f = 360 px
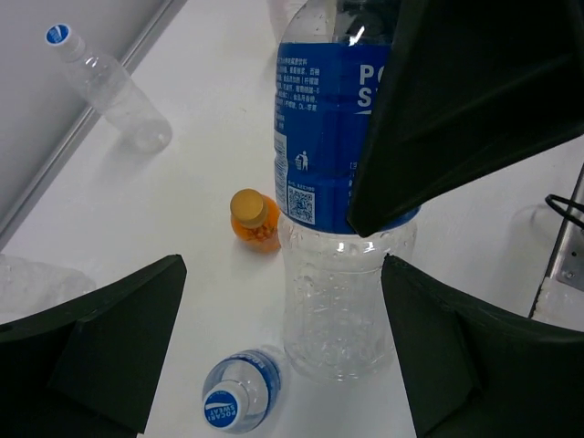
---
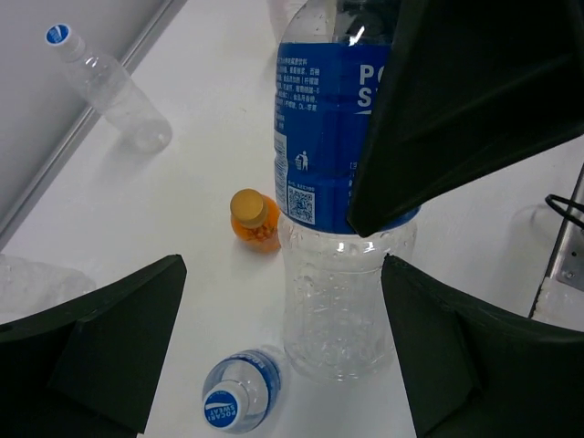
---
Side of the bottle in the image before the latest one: left.
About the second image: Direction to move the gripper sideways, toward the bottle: left.
